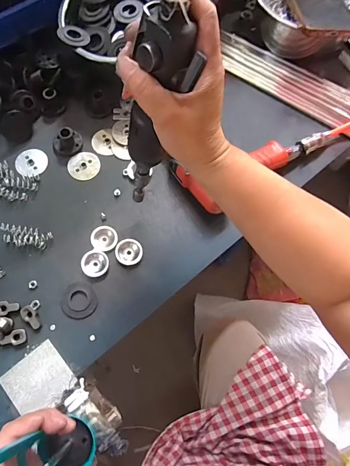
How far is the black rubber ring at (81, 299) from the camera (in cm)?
40.8
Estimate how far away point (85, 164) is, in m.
0.471
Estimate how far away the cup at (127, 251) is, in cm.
42.5
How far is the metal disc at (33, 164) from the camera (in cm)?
47.7
